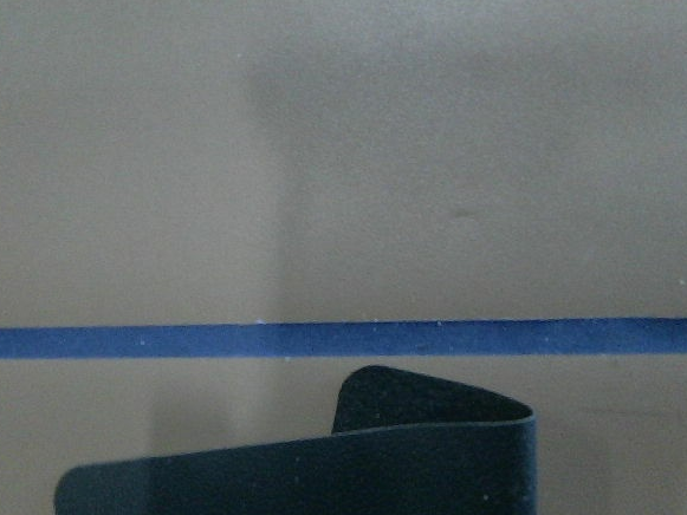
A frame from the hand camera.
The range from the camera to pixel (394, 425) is 15.5 cm.
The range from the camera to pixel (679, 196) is 15.2 cm.
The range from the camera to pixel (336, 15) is 16.7 cm.
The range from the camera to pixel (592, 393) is 15.3 cm.
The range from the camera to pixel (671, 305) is 15.1 cm.
